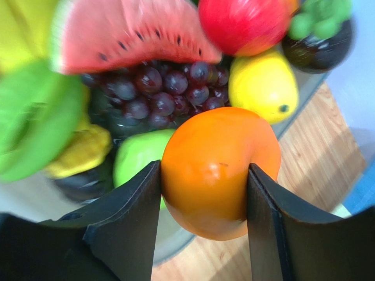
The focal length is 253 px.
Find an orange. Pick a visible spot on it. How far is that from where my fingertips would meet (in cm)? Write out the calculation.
Where the fingertips would meet: at (200, 168), depth ≈ 14.9 cm
Orange: at (218, 146), depth ≈ 12.4 cm
Forward = object depth − fingertip depth = 12.4 − 14.9 = -2.5 cm
Right of the fingertips ≈ 0.9 cm
Down from the fingertips ≈ -1.4 cm
Distance = √(forward² + right² + down²) = √((-2.5)² + 0.9² + (-1.4)²) = 3.0 cm
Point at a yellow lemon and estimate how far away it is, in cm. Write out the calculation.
Location: (263, 85)
Opposite edges: (229, 97), (296, 80)
Span in the image = √((296 − 229)² + (97 − 80)²) = 69 px
Physical span ≈ 6.2 cm
Distance from the camera = focal length × physical span ÷ span in the image = 253 × 6.2 ÷ 69 = 22.7 cm
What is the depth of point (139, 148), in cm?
21.7
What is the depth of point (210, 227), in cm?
12.7
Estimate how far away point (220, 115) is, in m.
0.14
